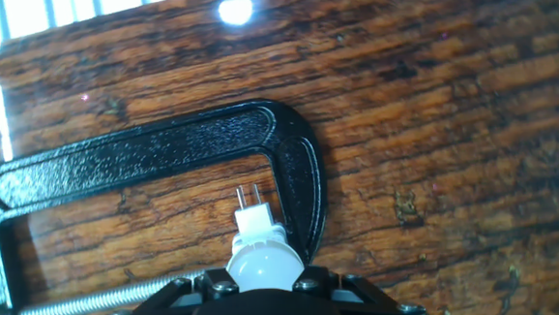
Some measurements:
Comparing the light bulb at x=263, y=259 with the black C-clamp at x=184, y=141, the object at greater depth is the black C-clamp.
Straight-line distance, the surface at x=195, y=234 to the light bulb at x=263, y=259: 0.13 meters.
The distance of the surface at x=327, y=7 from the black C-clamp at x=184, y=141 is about 0.16 meters.
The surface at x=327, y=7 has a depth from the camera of 0.36 meters.
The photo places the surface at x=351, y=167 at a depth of 0.36 meters.
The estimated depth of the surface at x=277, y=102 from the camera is 0.34 meters.
